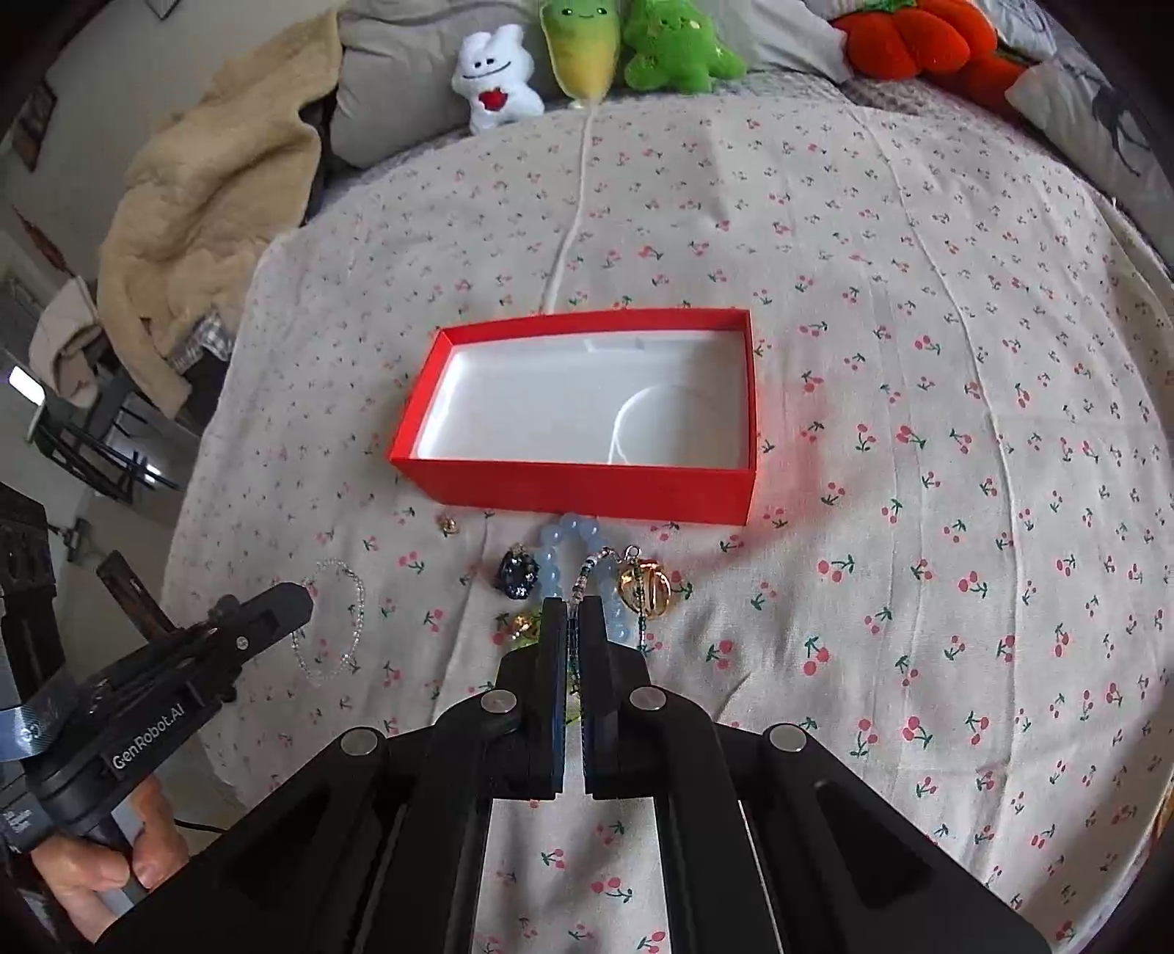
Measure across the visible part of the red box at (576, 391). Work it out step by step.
Real span ≈ 10.8 cm
Endpoints: (570, 512), (581, 311)
Span in pixels = √((581 - 570)² + (512 - 311)²) = 201 px
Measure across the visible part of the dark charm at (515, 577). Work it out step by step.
Real span ≈ 2.6 cm
Endpoints: (507, 596), (527, 552)
Span in pixels = √((527 - 507)² + (596 - 552)²) = 48 px
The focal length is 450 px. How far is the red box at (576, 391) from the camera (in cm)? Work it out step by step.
Depth = focal length × real span / span in pixels = 450 × 10.8 / 201 = 24.2 cm
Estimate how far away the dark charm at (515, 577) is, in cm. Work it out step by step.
Depth = focal length × real span / span in pixels = 450 × 2.6 / 48 = 24.4 cm
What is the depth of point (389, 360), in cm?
34.8
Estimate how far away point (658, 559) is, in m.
0.22
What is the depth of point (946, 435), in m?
0.19
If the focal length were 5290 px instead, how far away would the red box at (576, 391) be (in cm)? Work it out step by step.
Depth = focal length × real span / span in pixels = 5290 × 10.8 / 201 = 284.2 cm
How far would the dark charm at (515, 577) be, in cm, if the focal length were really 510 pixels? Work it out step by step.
Depth = focal length × real span / span in pixels = 510 × 2.6 / 48 = 27.6 cm
